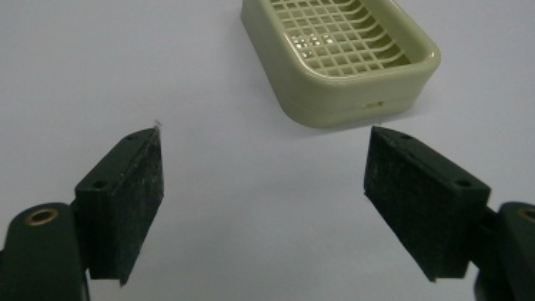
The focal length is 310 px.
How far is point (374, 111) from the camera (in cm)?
17.3
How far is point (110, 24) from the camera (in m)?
0.22
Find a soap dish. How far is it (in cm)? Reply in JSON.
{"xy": [338, 37], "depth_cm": 19.4}
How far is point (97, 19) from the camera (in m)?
0.22
